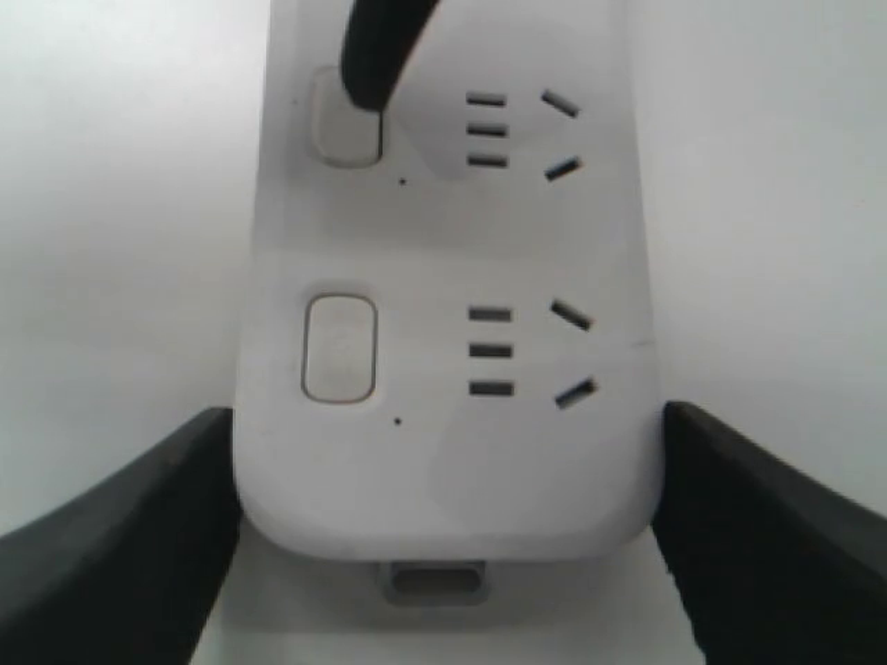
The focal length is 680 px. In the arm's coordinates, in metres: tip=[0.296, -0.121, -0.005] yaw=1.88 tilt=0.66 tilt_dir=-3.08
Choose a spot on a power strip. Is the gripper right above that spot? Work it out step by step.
Power strip: at (444, 459)
Where the gripper would land: (450, 483)
Offset right in the image ≈ -0.004 m
Offset up in the image ≈ 0.003 m
Image right, in the arm's axes = (cos(yaw), sin(yaw)) = (cos(1.88), sin(1.88)) = (-0.304, 0.953)
Image up, in the arm's axes = (-sin(yaw), cos(yaw)) = (-0.953, -0.304)
Move = offset right × image right + offset up × image up = -0.004 × (-0.304, 0.953) + 0.003 × (-0.953, -0.304) = (-0.002, -0.005) m
Target = tip + move = (0.296, -0.121) + (-0.002, -0.005) = (0.294, -0.126) m
Distance to move = √((-0.002)² + (-0.005)²) = 0.005 m
Lined up (within 0.02 m)? 0.005 < 0.02, so yes
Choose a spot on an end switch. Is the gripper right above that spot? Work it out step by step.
End switch: at (340, 348)
Where the gripper would land: (450, 483)
Offset right in the image ≈ -0.020 m
Offset up in the image ≈ 0.020 m
Image right, in the arm's axes = (cos(yaw), sin(yaw)) = (cos(1.88), sin(1.88)) = (-0.304, 0.953)
Image up, in the arm's axes = (-sin(yaw), cos(yaw)) = (-0.953, -0.304)
Move = offset right × image right + offset up × image up = -0.020 × (-0.304, 0.953) + 0.020 × (-0.953, -0.304) = (-0.013, -0.025) m
Target = tip + move = (0.296, -0.121) + (-0.013, -0.025) = (0.283, -0.146) m
Distance to move = √((-0.013)² + (-0.025)²) = 0.028 m
Lined up (within 0.02 m)? 0.028 ≥ 0.02, so no
